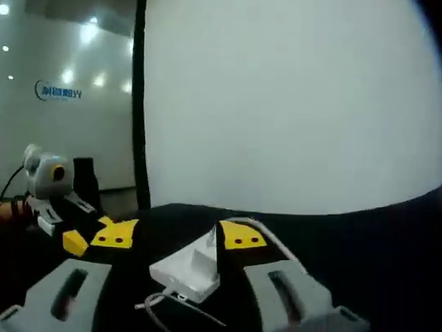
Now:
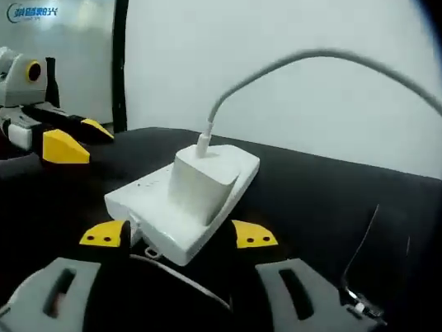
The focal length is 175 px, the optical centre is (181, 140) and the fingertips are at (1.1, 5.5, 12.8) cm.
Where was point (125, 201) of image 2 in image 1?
[164, 270]
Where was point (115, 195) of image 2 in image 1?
[157, 265]
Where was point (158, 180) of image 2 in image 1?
[184, 257]
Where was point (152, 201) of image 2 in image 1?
[181, 270]
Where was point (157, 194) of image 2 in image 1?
[184, 265]
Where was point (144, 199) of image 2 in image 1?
[176, 268]
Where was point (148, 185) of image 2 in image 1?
[176, 260]
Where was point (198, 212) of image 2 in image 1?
[209, 275]
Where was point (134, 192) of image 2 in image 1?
[168, 264]
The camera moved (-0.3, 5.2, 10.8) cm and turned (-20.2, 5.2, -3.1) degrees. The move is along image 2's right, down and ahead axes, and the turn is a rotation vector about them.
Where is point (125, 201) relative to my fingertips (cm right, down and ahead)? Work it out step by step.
In image 1: (164, 270)
Lens distortion: too large to triangulate
Estimated depth ≈ 14.5 cm
Right of the camera ≈ -5.0 cm
Down from the camera ≈ 5.6 cm
From the fingertips = (right, down, depth) - fingertips = (-5.0, 5.6, 14.5) - (1.1, 5.5, 12.8) = (-6.1, 0.1, 1.7) cm
Would closing now pinch that exact spot? no
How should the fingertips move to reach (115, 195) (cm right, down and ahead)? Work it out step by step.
In image 1: (157, 265)
Lens distortion: too large to triangulate
Estimated depth ≈ 15.9 cm
Right of the camera ≈ -6.5 cm
Down from the camera ≈ 5.5 cm
From the fingertips = (right, down, depth) - fingertips = (-6.5, 5.5, 15.9) - (1.1, 5.5, 12.8) = (-7.6, 0.0, 3.1) cm
Would closing now pinch that exact spot? no
